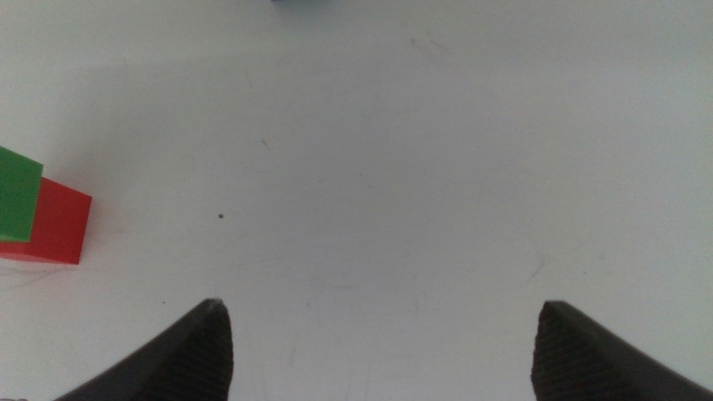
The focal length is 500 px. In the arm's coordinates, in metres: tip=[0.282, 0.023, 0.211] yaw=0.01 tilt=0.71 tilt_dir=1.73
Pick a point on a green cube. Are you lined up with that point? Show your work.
Green cube: at (20, 170)
Going straight down, the gripper lands at: (410, 368)
Offset right in the image ≈ -0.217 m
Offset up in the image ≈ 0.106 m
Image right, in the arm's axes = (cos(yaw), sin(yaw)) = (cos(0.01), sin(0.01)) = (1.000, 0.010)
Image up, in the arm's axes = (-sin(yaw), cos(yaw)) = (-0.010, 1.000)
Move = offset right × image right + offset up × image up = -0.217 × (1.000, 0.010) + 0.106 × (-0.010, 1.000) = (-0.218, 0.104) m
New position = tip + move = (0.282, 0.023) + (-0.218, 0.104) = (0.064, 0.127) m
Distance to move = √((-0.218)² + 0.104²) = 0.242 m
Lined up (within 0.02 m)? 0.242 ≥ 0.02, so no
